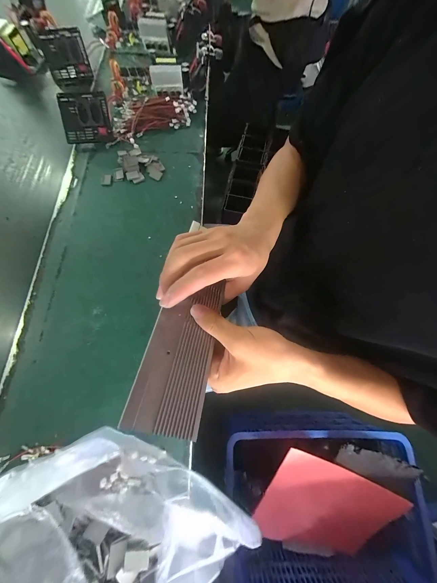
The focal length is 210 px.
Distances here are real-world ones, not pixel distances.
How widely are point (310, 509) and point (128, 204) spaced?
3.094 ft

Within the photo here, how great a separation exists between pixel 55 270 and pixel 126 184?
8.43 inches

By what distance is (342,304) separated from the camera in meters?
0.392

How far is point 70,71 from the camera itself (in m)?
0.501

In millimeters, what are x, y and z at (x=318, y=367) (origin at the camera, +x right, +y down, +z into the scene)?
(98, 74, 201)

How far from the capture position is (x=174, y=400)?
0.180 m

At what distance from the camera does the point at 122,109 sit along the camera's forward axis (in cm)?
47.2

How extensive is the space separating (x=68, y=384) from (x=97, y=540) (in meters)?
0.183

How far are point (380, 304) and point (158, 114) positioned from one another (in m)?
0.602

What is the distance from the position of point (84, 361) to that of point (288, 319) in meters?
0.374

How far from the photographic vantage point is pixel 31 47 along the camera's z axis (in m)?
0.513

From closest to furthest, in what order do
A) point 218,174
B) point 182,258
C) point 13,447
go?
point 182,258 < point 13,447 < point 218,174

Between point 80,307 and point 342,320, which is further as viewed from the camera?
point 342,320

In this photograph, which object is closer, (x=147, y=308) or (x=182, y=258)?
(x=182, y=258)

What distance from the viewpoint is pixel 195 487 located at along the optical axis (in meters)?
0.170

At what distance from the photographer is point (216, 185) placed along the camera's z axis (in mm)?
1469

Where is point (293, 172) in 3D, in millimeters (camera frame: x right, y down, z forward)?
(114, -182, 313)

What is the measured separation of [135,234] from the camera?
0.392 metres

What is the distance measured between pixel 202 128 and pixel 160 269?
36.0 cm

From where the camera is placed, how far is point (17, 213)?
1065 millimetres

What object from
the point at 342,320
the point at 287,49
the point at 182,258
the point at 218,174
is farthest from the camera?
the point at 218,174

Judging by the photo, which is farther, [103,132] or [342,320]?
[103,132]

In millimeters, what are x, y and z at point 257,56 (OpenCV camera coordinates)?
(145, -872, 762)
